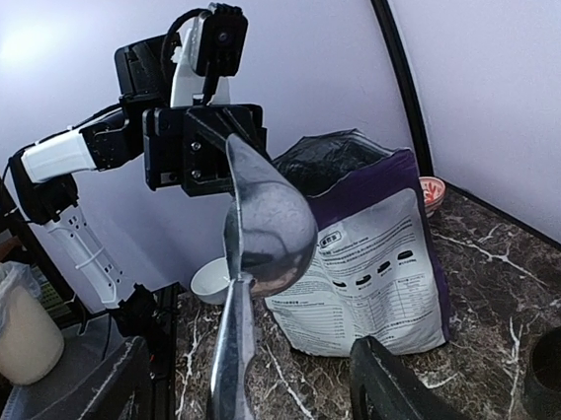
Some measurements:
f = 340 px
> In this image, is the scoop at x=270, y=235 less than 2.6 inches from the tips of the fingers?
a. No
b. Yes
b
